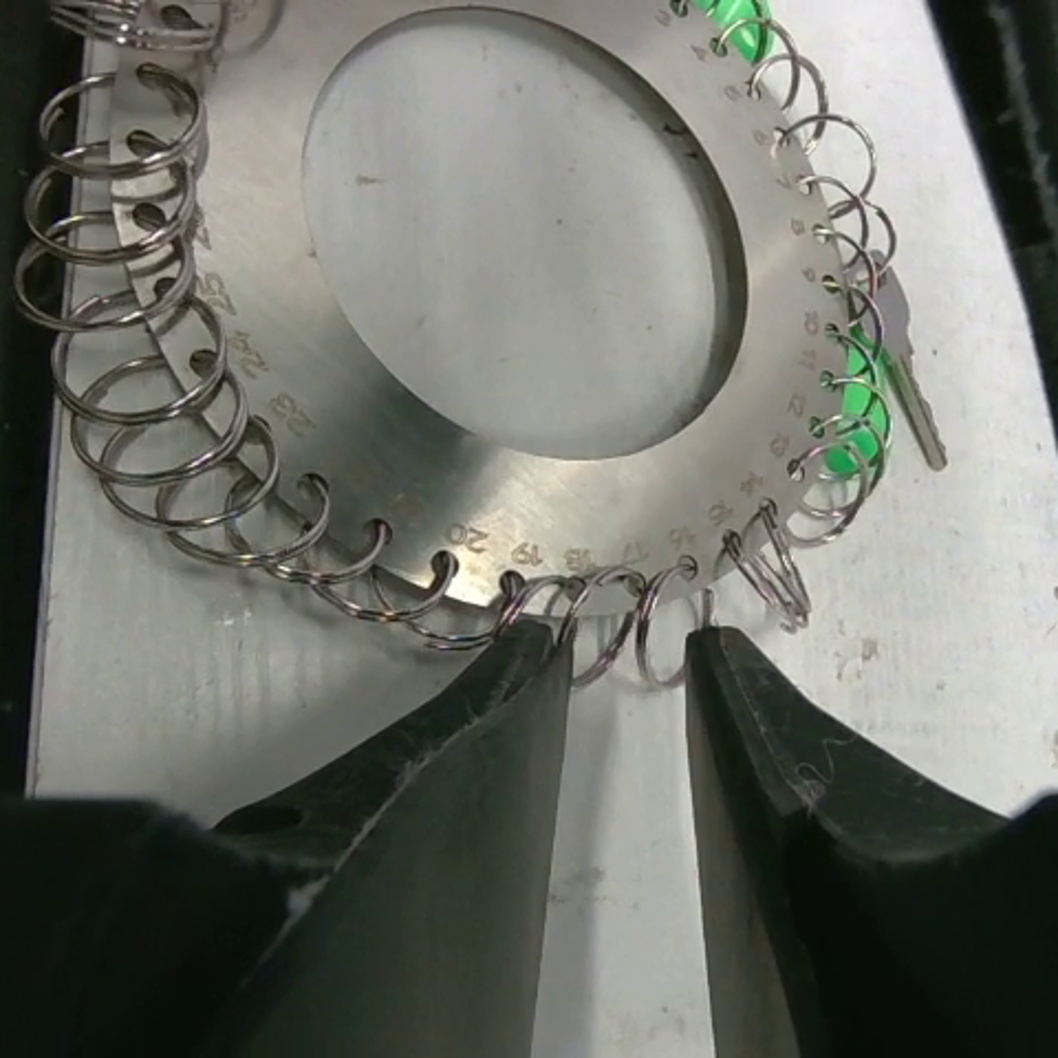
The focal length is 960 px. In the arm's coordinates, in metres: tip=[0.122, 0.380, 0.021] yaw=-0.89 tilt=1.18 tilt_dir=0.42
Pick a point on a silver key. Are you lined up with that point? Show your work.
Silver key: at (893, 307)
Where the gripper would land if lowered vertically: (624, 644)
Gap right in the picture ~ 0.085 m
Gap up in the picture ~ 0.087 m
Picture right, in the arm's axes = (cos(yaw), sin(yaw)) = (cos(-0.89), sin(-0.89)) = (0.629, -0.777)
Picture up, in the arm's axes = (-sin(yaw), cos(yaw)) = (0.777, 0.629)
Move = gap right * picture right + gap up * picture up = 0.085 * (0.629, -0.777) + 0.087 * (0.777, 0.629) = (0.121, -0.011) m
Target = tip + move = (0.122, 0.380) + (0.121, -0.011) = (0.243, 0.369) m
Length of the move = sqrt(0.121**2 + (-0.011)**2) = 0.121 m
Lined up (within 0.02 m)? 0.121 >= 0.02, so no
